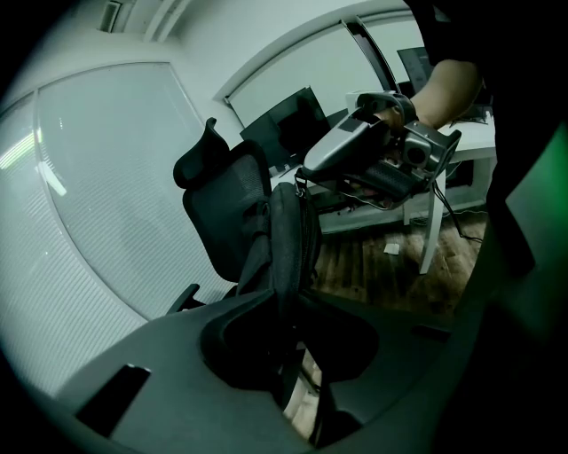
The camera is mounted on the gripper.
Prompt: How far into the scene is the surface at (x=323, y=218), counting from the camera? Roughly is fine.
Response: around 1705 mm

Prompt: Depth reading at the surface at (x=219, y=121)? Roughly is fine.
Response: around 1065 mm

Prompt: Is the gap between the camera and the surface at (x=284, y=170) smaller than 2000 mm? (Y/N)
Response: Y

Prompt: Which is the more faraway one, the surface at (x=204, y=135) or the surface at (x=338, y=141)?
Response: the surface at (x=204, y=135)

Prompt: At what distance from the camera does the surface at (x=172, y=168) appear? Roughly is fine.
Response: around 724 mm

Prompt: depth of the surface at (x=393, y=292)
Roughly is fine.
Response: around 699 mm

